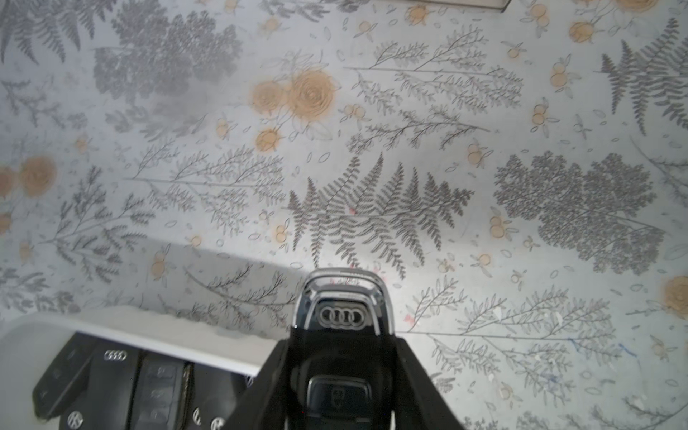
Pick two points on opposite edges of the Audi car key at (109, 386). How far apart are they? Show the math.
True span ~ 3.4 cm
Opposite edges: (88, 382), (133, 391)
Span in the image = sqrt((133 - 88)**2 + (391 - 382)**2) = 46 px
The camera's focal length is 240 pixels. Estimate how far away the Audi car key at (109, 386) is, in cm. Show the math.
Distance from the camera = focal length * true span / span in the image = 240 * 3.4 / 46 = 17.7 cm
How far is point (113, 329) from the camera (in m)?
0.15
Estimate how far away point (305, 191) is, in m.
0.21
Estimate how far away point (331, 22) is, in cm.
22.6
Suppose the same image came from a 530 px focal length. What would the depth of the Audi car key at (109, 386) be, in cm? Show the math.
Distance from the camera = focal length * true span / span in the image = 530 * 3.4 / 46 = 39.2 cm
